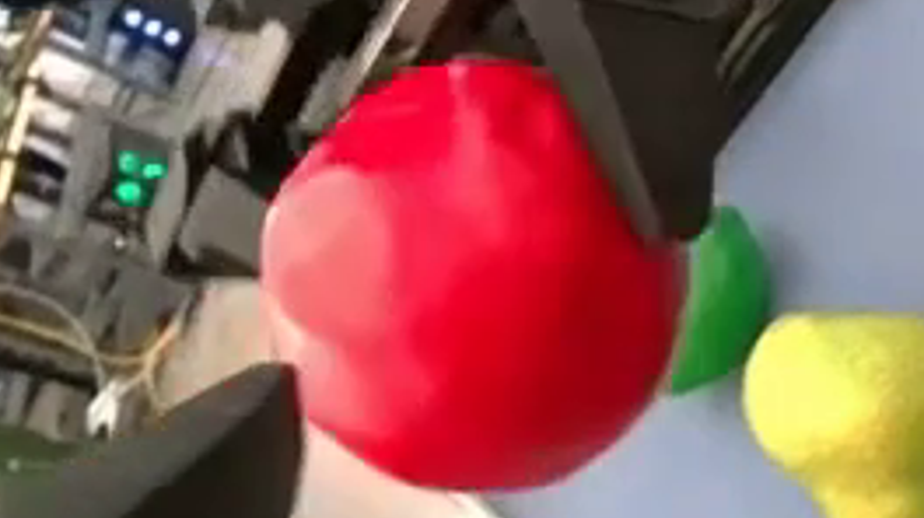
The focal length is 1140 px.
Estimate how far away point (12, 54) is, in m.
5.042
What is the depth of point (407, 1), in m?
0.215
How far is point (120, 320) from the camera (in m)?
4.738
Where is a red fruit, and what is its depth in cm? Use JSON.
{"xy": [470, 288], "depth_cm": 15.3}
